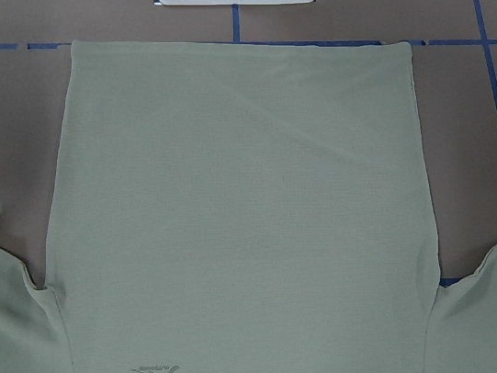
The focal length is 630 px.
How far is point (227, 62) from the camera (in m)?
0.982
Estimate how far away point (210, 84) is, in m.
0.961
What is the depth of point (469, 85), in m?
0.990
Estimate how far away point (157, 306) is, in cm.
81.3
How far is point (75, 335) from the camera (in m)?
0.789
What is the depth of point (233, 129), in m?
0.928
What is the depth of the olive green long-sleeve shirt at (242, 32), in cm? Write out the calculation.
Endpoints: (71, 21), (414, 42)
True size ≈ 54.4 cm
Size in the image = √((414 − 71)² + (42 − 21)²) = 344 px
Distance = focal length × true size ÷ size in the image = 630 × 54.4 ÷ 344 = 99.6 cm
